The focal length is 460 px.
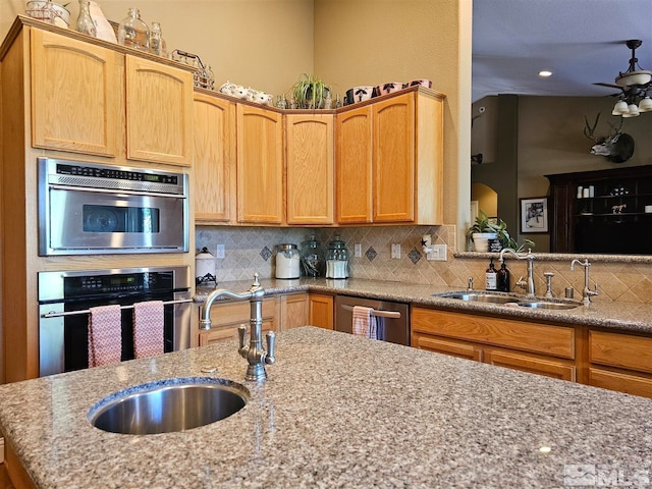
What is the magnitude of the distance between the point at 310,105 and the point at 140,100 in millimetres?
1494

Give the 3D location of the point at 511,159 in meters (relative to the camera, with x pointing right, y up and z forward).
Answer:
(3.16, 1.44, 7.73)

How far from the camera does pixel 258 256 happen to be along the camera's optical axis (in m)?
3.89

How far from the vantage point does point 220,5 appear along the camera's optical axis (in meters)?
3.72

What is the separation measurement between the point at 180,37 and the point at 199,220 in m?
1.48

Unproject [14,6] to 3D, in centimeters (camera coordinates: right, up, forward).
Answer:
(-186, 142, 271)

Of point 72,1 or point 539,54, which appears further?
point 539,54

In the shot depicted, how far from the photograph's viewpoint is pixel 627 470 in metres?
0.72

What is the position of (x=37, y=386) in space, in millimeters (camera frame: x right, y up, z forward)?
(-727, -358, 1146)

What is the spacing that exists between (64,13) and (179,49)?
1045 millimetres

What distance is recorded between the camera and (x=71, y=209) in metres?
2.35

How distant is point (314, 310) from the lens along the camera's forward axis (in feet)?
11.1

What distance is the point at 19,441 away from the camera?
32.5 inches

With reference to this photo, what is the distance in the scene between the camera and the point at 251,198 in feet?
11.2

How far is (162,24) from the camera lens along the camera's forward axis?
3.37 meters

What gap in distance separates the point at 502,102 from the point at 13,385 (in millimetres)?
8258

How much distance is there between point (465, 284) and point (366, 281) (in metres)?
0.82

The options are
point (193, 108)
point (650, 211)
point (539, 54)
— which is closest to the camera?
point (193, 108)

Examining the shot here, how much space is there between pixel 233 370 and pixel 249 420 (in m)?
0.34

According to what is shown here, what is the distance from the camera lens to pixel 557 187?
7043mm

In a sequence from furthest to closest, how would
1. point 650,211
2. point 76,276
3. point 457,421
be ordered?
point 650,211, point 76,276, point 457,421

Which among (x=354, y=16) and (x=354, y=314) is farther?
(x=354, y=16)

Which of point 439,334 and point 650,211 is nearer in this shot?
point 439,334
